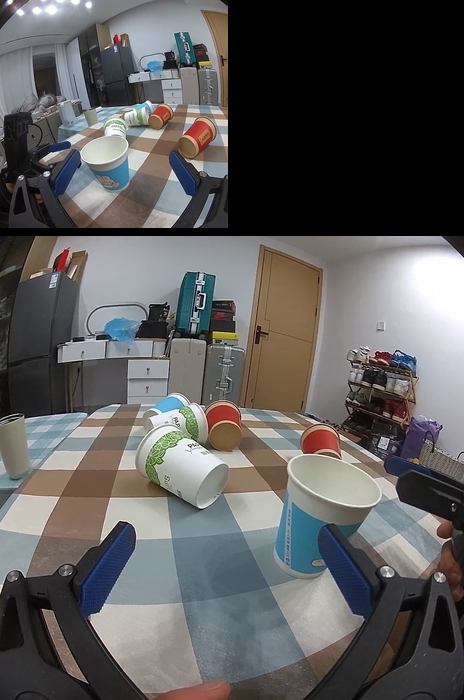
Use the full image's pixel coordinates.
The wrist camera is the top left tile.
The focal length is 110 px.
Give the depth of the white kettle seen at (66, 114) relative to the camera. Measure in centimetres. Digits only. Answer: 88.1
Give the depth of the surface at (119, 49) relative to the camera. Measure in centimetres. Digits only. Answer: 192.1
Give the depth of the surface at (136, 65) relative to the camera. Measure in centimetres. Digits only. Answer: 229.3
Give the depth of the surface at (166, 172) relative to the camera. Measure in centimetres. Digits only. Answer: 16.4
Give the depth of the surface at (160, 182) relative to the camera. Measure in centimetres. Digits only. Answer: 14.7
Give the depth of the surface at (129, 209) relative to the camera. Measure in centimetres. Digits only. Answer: 11.2
